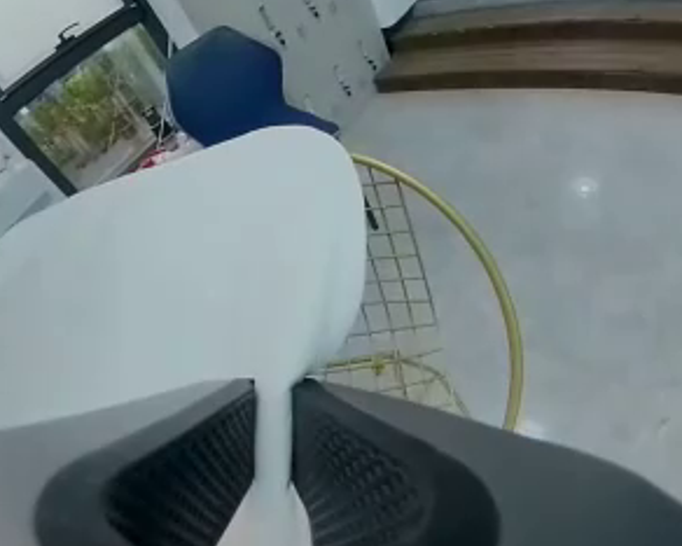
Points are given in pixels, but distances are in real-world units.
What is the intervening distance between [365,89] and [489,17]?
82.3cm

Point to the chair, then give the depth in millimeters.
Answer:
(234,87), 1084 millimeters

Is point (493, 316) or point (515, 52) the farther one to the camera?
point (515, 52)

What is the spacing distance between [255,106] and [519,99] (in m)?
1.17

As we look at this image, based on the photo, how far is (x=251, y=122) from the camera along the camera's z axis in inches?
46.31

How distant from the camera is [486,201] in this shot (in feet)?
3.91

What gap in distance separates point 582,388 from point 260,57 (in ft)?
4.47

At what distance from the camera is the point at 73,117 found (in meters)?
1.30

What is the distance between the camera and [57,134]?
1.26 meters

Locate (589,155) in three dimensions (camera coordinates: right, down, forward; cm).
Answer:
(91.0, -38.7, 113.0)

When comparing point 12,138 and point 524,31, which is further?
point 524,31

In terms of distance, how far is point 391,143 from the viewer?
1.58 metres

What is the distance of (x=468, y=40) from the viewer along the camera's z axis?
5.496ft

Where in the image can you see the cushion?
[162,269]

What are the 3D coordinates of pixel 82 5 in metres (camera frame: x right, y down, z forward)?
(-1.182, -1.232, 1.082)

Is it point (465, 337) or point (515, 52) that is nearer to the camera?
point (465, 337)

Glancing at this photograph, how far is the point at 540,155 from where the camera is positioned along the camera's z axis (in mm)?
1212

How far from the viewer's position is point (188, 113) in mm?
1050

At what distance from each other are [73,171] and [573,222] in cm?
210.0
